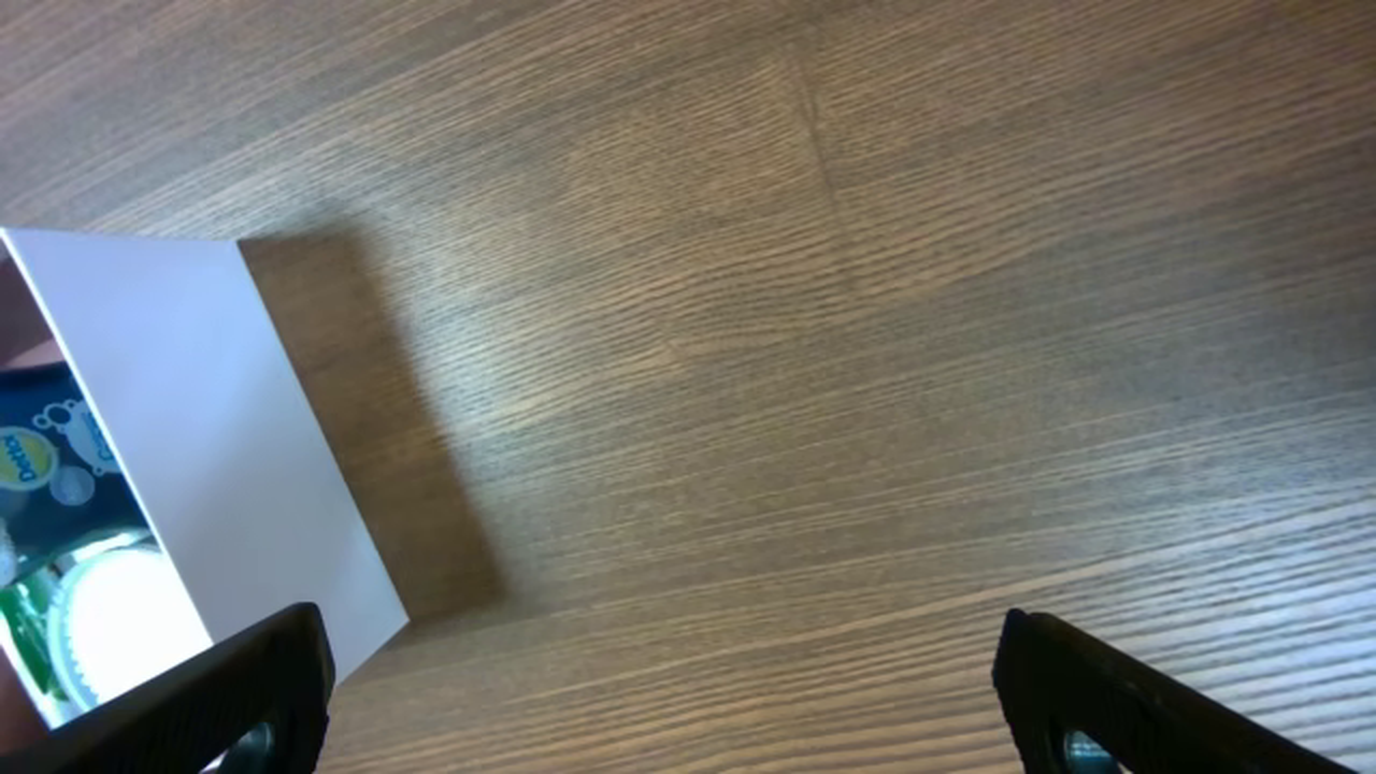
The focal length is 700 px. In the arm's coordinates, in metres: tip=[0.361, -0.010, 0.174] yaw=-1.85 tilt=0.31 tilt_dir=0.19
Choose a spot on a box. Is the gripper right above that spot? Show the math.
Box: at (151, 304)
Where the gripper would land: (751, 402)
Gap right in the image ≈ -0.217 m
Gap up in the image ≈ 0.040 m
Image right, in the arm's axes = (cos(yaw), sin(yaw)) = (cos(-1.85), sin(-1.85)) = (-0.276, -0.961)
Image up, in the arm's axes = (-sin(yaw), cos(yaw)) = (0.961, -0.276)
Move = gap right × image right + gap up × image up = -0.217 × (-0.276, -0.961) + 0.040 × (0.961, -0.276) = (0.098, 0.197) m
Goal = tip + move = (0.361, -0.010) + (0.098, 0.197) = (0.459, 0.187) m
Distance to move = √(0.098² + 0.197²) = 0.220 m
Lined up (within 0.02 m)? 0.220 ≥ 0.02, so no
